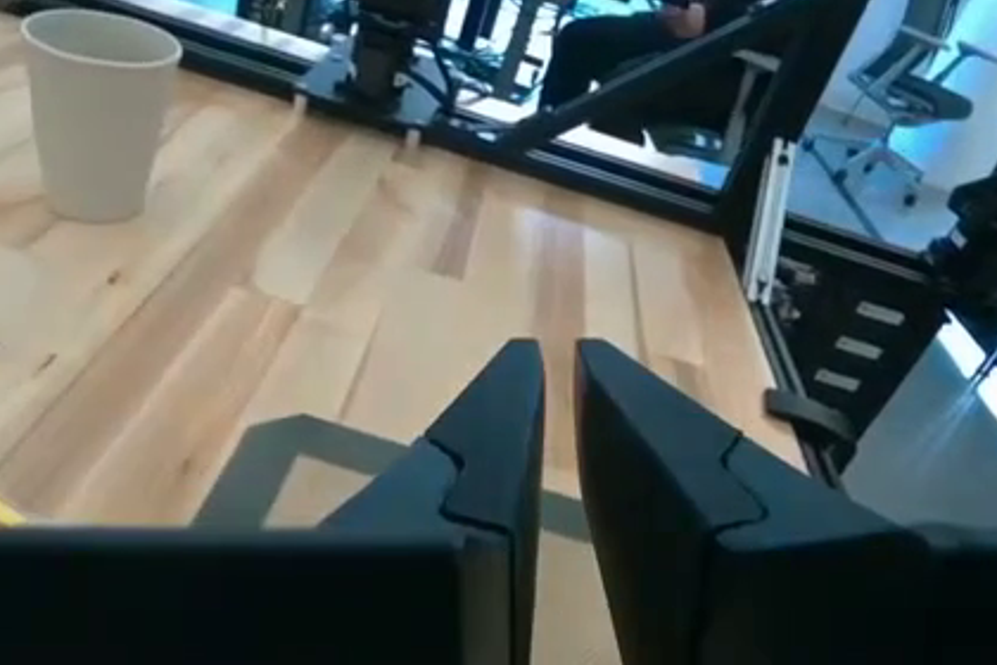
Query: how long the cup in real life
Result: About 0.131 m
